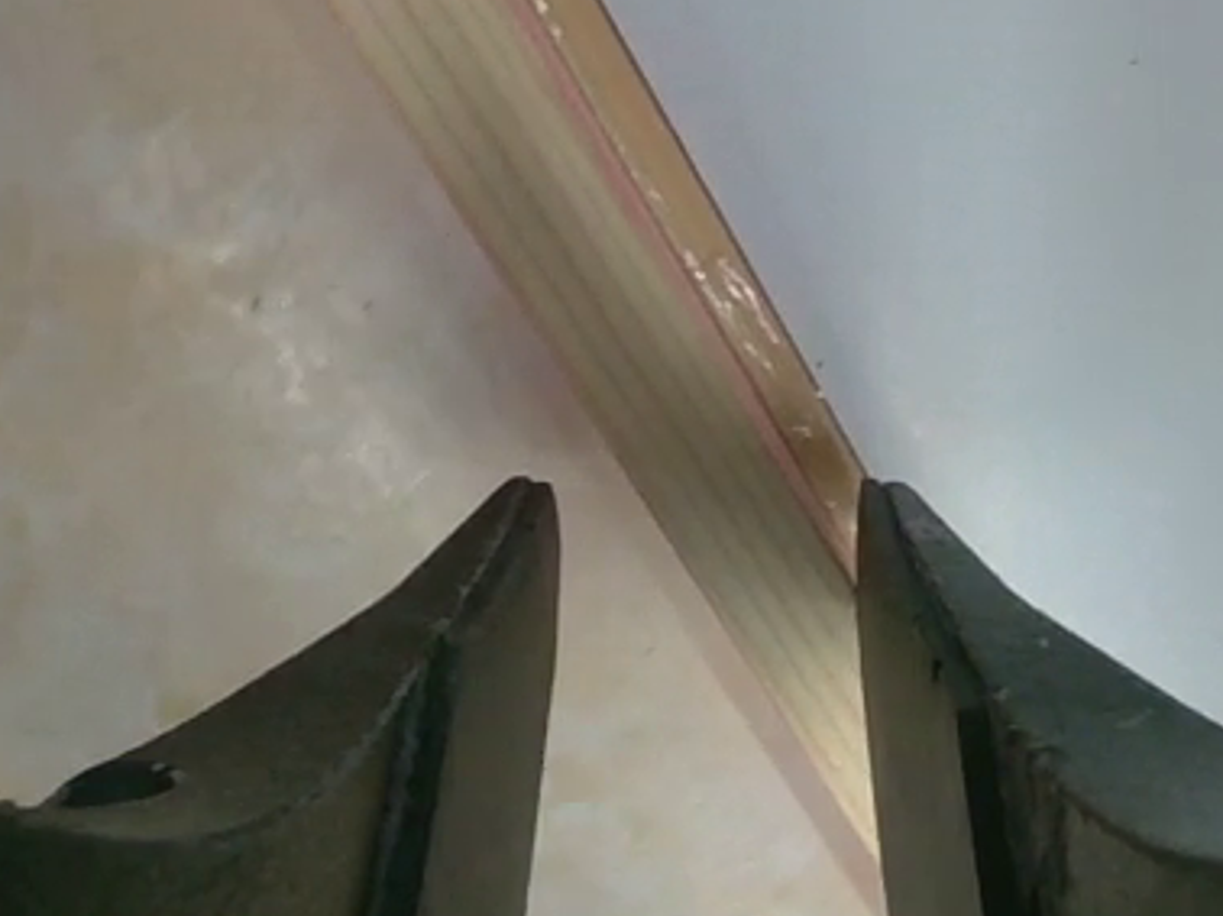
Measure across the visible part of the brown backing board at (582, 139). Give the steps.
True size ≈ 2.3 cm
Edges: (462, 213), (653, 96)
Size in pixels = sqrt((653 - 462)^2 + (213 - 96)^2) = 224 px
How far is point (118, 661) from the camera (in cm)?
16.7
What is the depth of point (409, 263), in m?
0.15
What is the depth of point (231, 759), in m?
0.08
